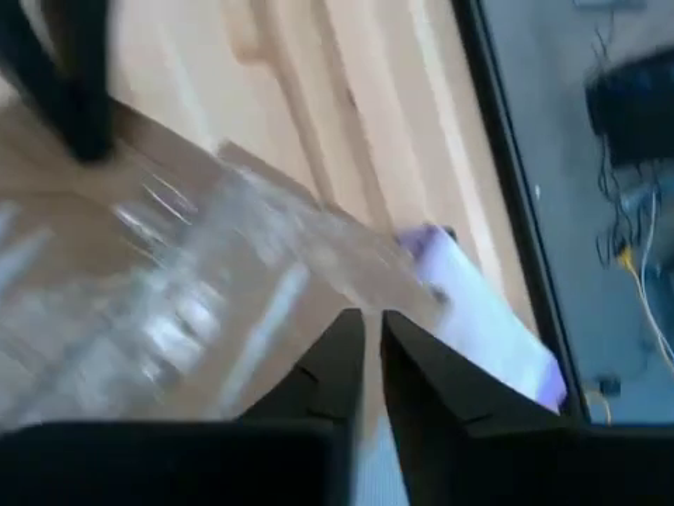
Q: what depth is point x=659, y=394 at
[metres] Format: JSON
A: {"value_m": 2.36}
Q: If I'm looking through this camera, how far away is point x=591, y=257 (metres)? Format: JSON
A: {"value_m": 2.13}
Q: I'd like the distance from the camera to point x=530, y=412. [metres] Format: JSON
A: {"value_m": 0.06}
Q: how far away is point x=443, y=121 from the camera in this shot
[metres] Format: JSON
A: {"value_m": 0.41}
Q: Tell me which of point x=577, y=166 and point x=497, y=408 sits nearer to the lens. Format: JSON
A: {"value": "point x=497, y=408"}
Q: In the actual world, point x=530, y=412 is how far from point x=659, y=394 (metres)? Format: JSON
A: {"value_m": 2.92}
